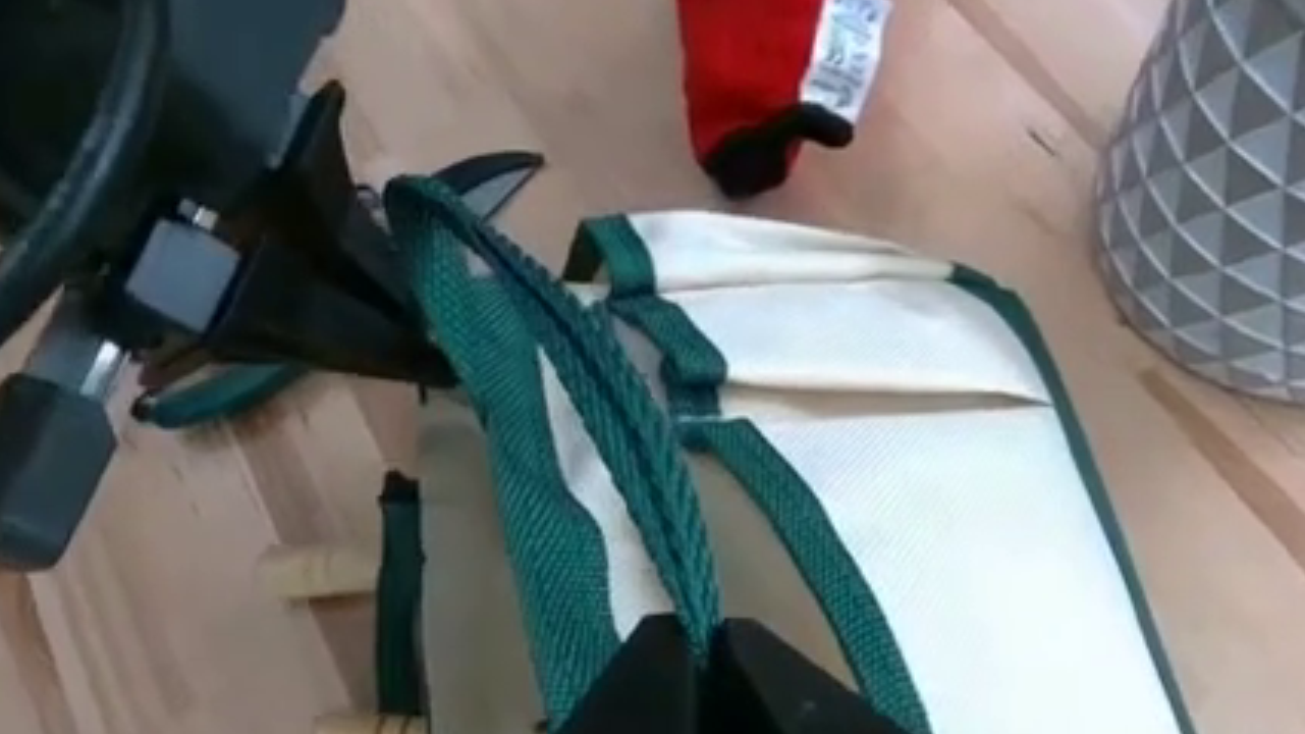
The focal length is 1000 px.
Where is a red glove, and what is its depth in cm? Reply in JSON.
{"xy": [780, 22], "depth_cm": 31.2}
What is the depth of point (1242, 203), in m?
0.247
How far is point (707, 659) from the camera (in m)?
0.095
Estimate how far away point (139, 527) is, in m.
0.352
